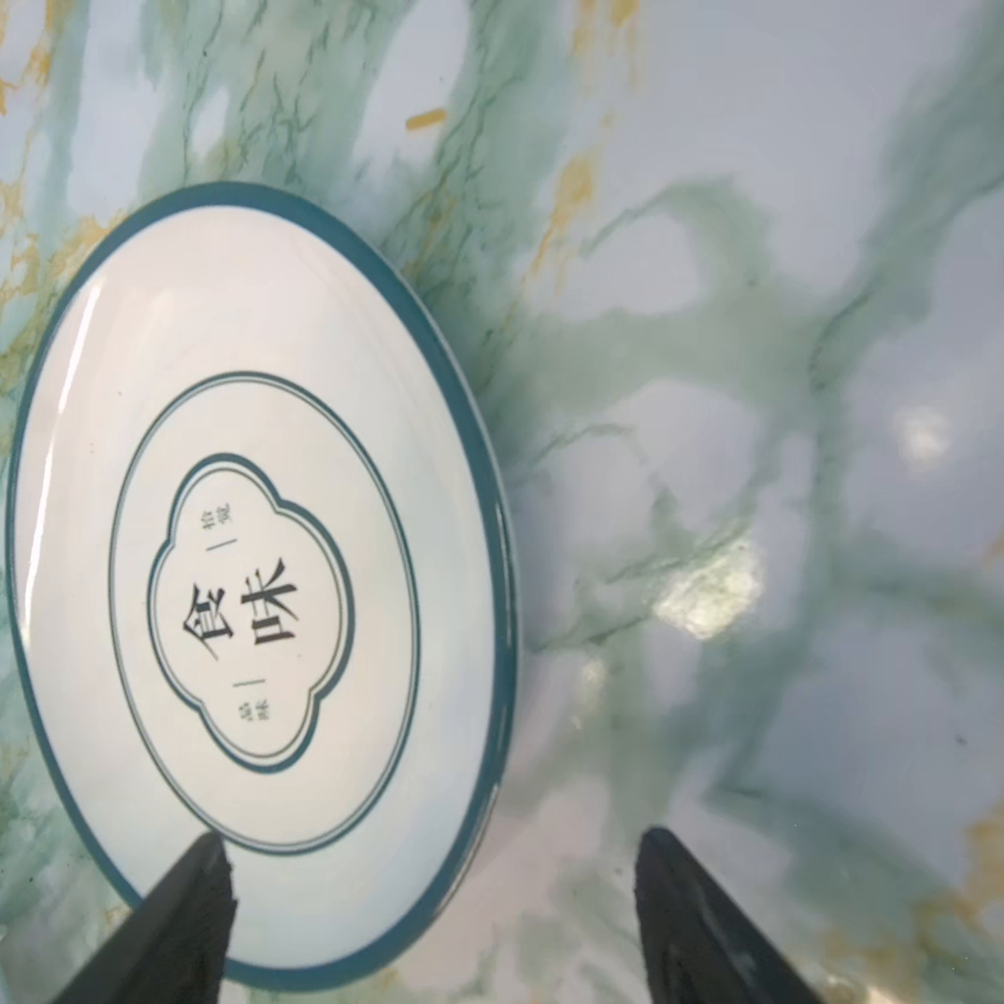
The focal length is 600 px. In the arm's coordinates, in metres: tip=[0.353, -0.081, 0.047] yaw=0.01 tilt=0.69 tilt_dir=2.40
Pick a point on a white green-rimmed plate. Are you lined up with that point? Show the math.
White green-rimmed plate: pixel (260, 574)
Spot straight below the gripper: (468, 818)
Error right in the picture ≈ -0.065 m
Error up in the picture ≈ 0.037 m
Picture right, in the arm's axes = (cos(yaw), sin(yaw)) = (cos(0.01), sin(0.01)) = (1.000, 0.010)
Picture up, in the arm's axes = (-sin(yaw), cos(yaw)) = (-0.010, 1.000)
Move = error right × picture right + error up × picture up = -0.065 × (1.000, 0.010) + 0.037 × (-0.010, 1.000) = (-0.065, 0.036) m
Goal = tip + move = (0.353, -0.081) + (-0.065, 0.036) = (0.288, -0.045) m
Distance to move = √((-0.065)² + 0.036²) = 0.074 m
Lined up (within 0.02 m)? 0.074 ≥ 0.02, so no
